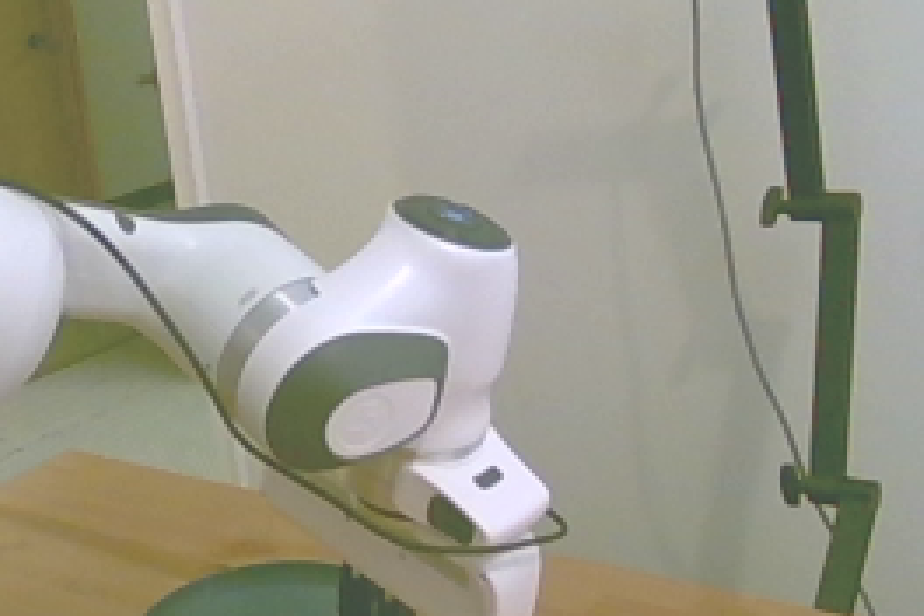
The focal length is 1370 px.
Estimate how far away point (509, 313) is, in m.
0.75
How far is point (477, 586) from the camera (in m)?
0.79
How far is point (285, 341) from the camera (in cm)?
69.2
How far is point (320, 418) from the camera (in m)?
0.69
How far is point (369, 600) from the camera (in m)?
0.88
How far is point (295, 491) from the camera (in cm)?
88.5
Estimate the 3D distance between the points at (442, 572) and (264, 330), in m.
0.21
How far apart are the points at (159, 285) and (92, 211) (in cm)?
6.7
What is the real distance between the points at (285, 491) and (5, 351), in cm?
38.1
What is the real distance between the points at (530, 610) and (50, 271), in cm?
39.5
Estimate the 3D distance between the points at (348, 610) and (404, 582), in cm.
7.2
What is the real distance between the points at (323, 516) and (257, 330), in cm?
21.1
